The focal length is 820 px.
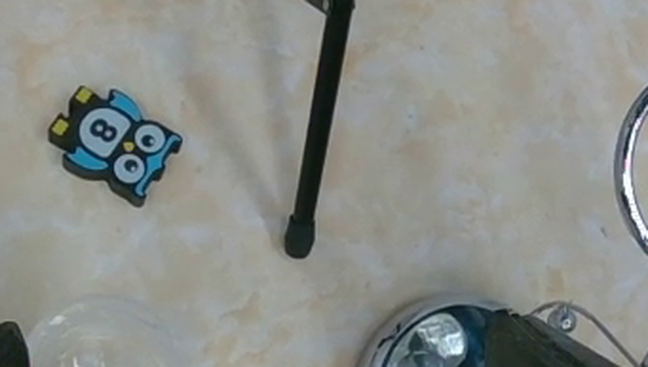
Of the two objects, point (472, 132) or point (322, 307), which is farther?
point (472, 132)

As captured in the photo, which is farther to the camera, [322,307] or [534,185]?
[534,185]

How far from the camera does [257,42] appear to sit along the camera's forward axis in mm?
551

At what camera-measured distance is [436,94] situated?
58.1 cm

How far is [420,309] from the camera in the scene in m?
0.510

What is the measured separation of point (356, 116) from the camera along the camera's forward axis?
555 millimetres

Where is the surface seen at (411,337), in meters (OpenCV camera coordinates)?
(0.052, 0.094, 0.498)

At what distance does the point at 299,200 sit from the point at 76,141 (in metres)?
0.135

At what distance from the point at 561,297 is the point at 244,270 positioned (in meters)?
0.217

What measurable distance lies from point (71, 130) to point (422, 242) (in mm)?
232

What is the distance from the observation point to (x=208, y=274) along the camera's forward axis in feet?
1.605

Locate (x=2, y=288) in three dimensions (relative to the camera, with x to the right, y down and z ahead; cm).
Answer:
(-18.2, 5.9, 45.0)

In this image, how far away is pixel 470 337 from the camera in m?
0.505

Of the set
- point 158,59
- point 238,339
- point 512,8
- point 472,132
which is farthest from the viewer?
point 512,8

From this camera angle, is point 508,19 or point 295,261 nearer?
point 295,261

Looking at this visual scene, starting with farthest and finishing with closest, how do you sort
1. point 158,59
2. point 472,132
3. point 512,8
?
point 512,8 → point 472,132 → point 158,59

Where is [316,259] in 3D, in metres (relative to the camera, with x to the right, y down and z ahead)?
(-0.006, 0.048, 0.513)

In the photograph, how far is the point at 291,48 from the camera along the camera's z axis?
1.831 feet

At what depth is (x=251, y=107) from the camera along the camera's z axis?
1.753 feet

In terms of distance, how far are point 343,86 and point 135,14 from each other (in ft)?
0.473

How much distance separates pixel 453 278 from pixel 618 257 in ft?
0.420

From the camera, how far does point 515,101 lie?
0.598 metres

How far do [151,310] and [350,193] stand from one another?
150mm
